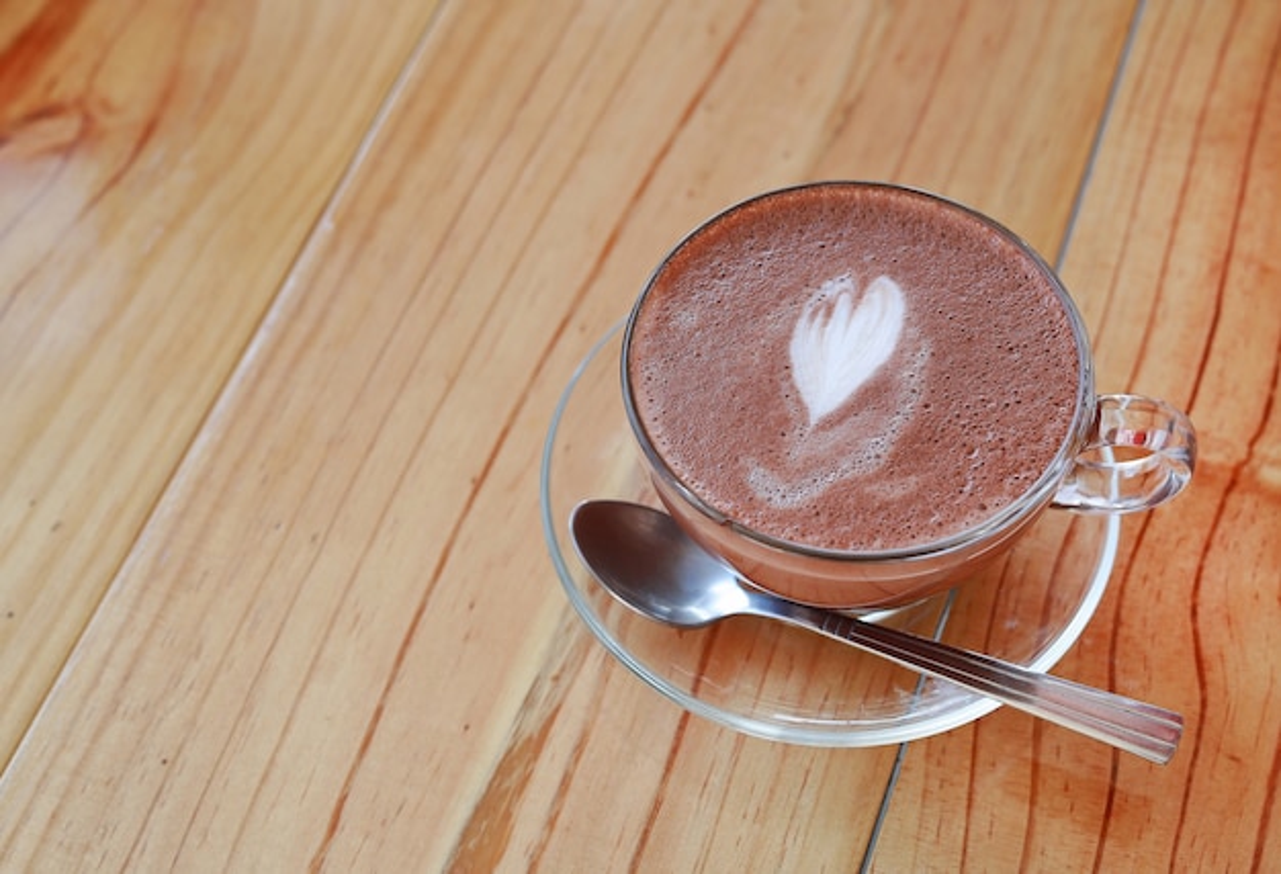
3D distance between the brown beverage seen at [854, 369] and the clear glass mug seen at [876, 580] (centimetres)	5
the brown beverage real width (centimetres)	9
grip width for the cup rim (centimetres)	9
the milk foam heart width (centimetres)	2
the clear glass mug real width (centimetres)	10
